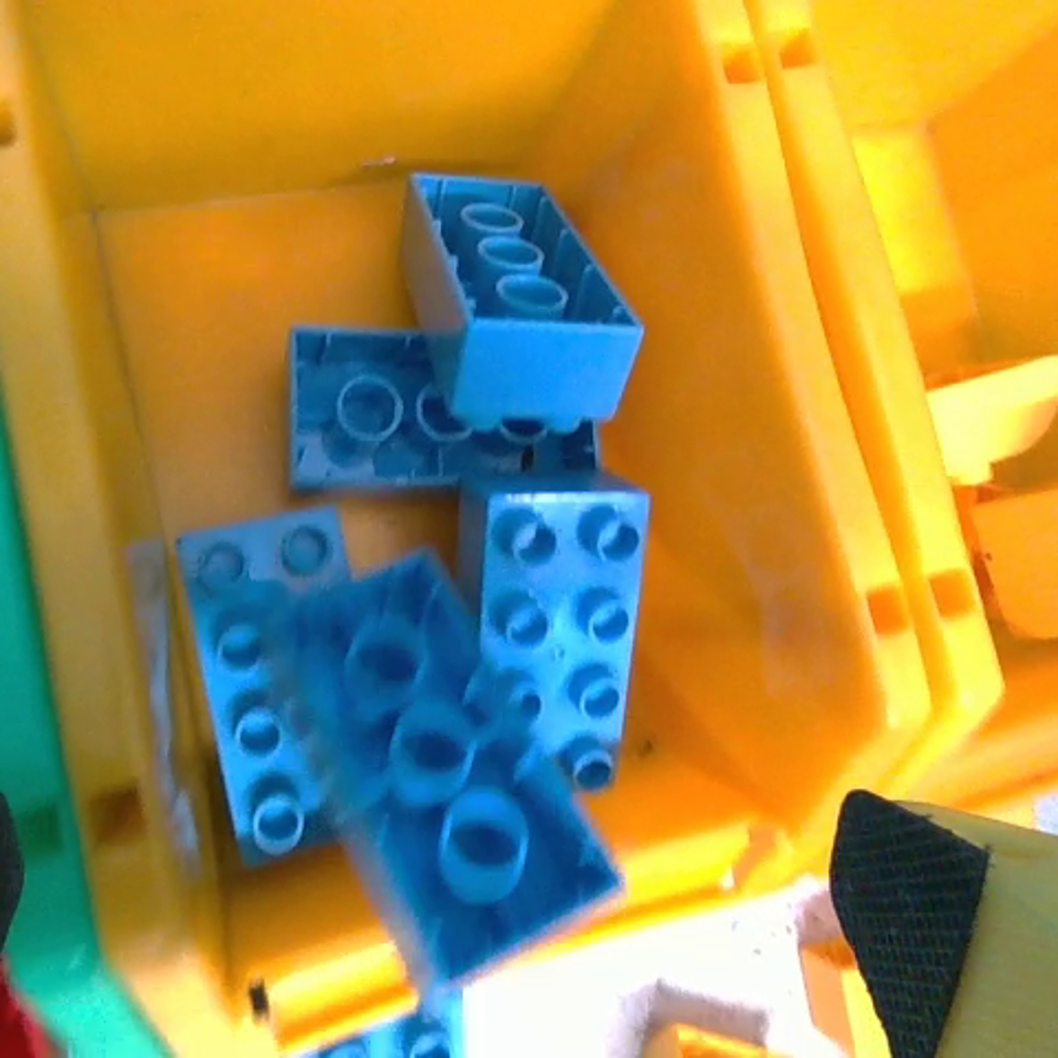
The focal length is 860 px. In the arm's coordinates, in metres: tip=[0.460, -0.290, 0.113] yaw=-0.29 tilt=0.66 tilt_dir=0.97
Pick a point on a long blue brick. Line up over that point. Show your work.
Long blue brick: at (474, 849)
Where the gripper would land: (385, 804)
Error right in the image ≈ 0.011 m
Error up in the image ≈ -0.006 m
Image right, in the arm's axes = (cos(yaw), sin(yaw)) = (cos(-0.29), sin(-0.29)) = (0.958, -0.286)
Image up, in the arm's axes = (-sin(yaw), cos(yaw)) = (0.286, 0.958)
Move = error right × image right + error up × image up = 0.011 × (0.958, -0.286) + (-0.006) × (0.286, 0.958) = (0.009, -0.009) m
New position = tip + move = (0.460, -0.290) + (0.009, -0.009) = (0.469, -0.299) m
Length of the move = √(0.009² + (-0.009)²) = 0.013 m
Lined up before the move (within 0.02 m)? 0.013 < 0.02, so yes
